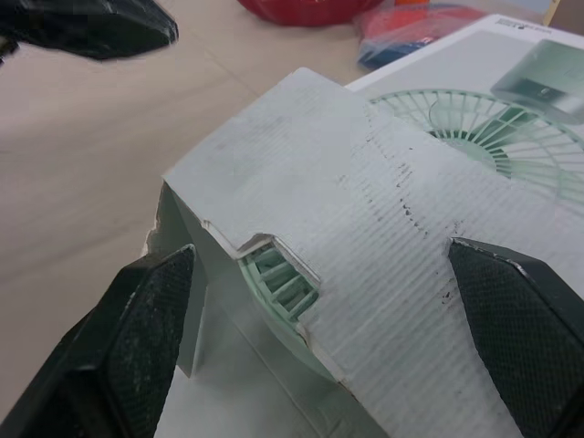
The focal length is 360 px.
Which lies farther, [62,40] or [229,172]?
[229,172]

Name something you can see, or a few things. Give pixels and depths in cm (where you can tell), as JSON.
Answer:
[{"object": "green fan", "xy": [278, 278], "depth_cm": 11.0}, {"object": "fan box", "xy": [455, 55], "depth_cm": 20.5}, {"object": "table", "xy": [82, 155]}]

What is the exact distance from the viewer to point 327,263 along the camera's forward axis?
10.8 cm

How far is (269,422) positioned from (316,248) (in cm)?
9.5

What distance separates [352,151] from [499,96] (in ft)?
0.298

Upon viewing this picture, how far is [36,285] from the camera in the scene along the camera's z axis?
216 mm

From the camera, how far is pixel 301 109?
0.519 feet

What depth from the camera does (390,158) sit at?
0.133 meters

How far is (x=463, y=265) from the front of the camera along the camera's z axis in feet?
0.315

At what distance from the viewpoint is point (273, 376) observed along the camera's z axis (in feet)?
0.561

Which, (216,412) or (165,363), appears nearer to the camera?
(165,363)

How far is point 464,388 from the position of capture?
8.4cm

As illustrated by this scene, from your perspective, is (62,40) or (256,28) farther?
(256,28)

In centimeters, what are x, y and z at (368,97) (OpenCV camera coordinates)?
(3.7, -6.0, 17.5)

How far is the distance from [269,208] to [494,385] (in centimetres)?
8.1

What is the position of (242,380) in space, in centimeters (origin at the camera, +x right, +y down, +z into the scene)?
(-2.4, 7.7, 17.1)

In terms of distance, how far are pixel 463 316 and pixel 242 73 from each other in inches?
14.85

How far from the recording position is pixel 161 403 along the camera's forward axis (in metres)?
0.074
